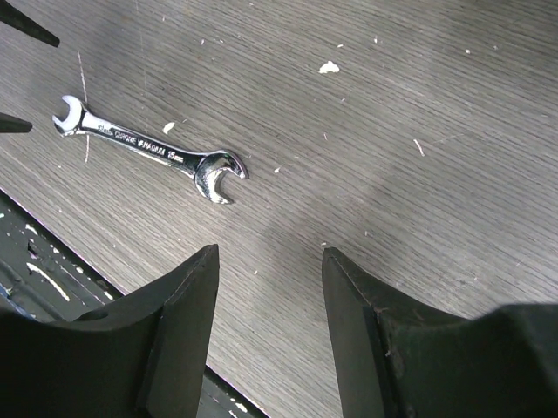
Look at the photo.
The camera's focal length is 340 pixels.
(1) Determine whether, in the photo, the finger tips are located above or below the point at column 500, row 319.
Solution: above
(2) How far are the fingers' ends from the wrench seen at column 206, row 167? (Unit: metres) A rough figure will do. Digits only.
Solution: 0.09
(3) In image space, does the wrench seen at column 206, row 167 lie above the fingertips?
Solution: yes
